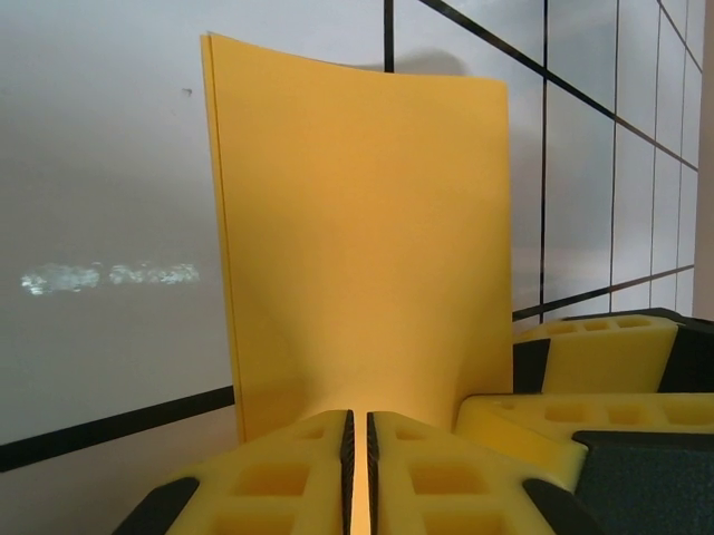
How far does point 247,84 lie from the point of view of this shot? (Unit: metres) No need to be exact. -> 0.09 m.
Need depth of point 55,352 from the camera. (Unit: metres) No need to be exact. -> 0.07 m.
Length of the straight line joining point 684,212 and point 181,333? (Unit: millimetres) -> 488 mm.
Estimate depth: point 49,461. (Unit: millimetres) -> 66 mm.
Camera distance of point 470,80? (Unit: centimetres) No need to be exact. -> 13 cm.
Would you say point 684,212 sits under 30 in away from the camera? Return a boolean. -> True
